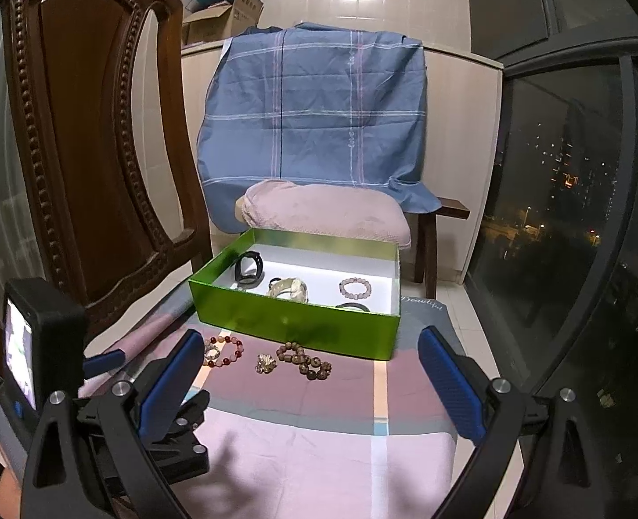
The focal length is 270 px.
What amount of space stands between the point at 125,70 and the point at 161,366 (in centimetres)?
38.3

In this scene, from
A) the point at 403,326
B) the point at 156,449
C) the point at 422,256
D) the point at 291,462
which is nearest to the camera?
the point at 156,449

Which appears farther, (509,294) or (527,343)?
(509,294)

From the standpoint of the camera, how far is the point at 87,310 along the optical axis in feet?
0.706

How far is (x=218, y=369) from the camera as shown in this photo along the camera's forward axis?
290 millimetres

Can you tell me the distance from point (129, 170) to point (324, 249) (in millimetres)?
345

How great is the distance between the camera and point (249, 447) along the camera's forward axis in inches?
8.10

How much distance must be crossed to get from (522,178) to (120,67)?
1212mm

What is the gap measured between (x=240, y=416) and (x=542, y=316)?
35.07 inches

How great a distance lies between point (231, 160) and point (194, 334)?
1.038 metres

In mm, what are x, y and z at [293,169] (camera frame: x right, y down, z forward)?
(-99, -356, 1034)

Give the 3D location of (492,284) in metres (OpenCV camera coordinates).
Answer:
(0.761, 0.114, 1.004)

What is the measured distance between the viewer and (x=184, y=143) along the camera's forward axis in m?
0.369

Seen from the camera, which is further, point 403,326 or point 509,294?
point 509,294

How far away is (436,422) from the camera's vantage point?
227mm

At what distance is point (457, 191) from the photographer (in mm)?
1057

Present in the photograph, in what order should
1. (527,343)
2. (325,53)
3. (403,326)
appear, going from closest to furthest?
(403,326) < (527,343) < (325,53)

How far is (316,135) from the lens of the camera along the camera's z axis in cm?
101.2

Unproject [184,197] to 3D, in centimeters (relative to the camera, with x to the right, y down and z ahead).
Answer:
(-22.2, -10.2, 39.9)

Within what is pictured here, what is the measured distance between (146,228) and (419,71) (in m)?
1.083

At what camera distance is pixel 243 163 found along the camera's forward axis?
1.007m

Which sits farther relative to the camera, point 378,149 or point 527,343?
point 378,149

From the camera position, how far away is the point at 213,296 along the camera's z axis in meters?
0.330
